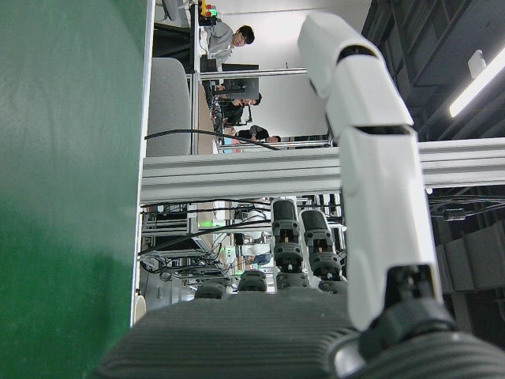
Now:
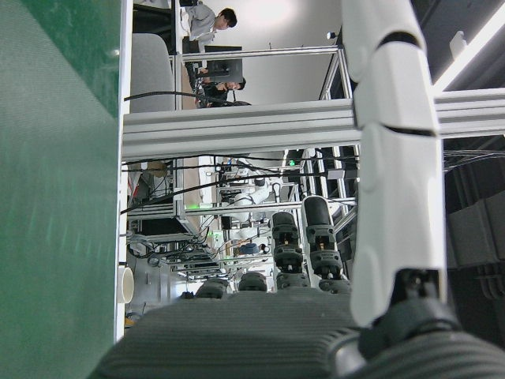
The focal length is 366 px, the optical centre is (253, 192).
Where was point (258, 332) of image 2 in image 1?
on the gripper
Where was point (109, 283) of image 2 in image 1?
hidden
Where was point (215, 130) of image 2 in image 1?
[229, 176]
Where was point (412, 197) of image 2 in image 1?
moved
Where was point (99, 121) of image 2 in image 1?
[116, 184]
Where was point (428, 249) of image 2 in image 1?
on the gripper
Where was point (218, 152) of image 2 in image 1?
[231, 197]
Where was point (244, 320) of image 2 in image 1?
on the gripper
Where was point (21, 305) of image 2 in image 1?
out of view
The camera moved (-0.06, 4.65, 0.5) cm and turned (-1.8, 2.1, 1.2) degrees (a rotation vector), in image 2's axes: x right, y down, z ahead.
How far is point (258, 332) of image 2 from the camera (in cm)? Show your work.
Same point in image 1: it moves with the camera, so can't triangulate
Depth ≈ 8.3 cm
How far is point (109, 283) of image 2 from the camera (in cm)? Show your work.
Same point in image 1: hidden, so can't triangulate
Depth ≈ 31.8 cm
